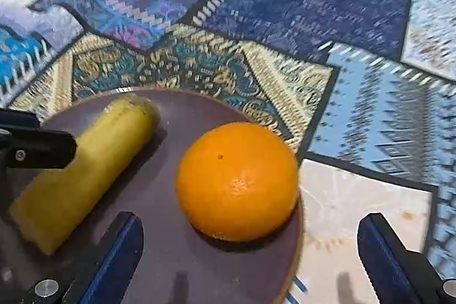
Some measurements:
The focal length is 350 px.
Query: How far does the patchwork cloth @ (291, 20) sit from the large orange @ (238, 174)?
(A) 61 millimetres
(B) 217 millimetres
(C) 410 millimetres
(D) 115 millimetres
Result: B
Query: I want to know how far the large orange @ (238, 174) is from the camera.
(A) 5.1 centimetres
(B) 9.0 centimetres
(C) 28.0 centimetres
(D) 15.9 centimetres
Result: D
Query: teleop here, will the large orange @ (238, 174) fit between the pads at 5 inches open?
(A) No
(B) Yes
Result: B
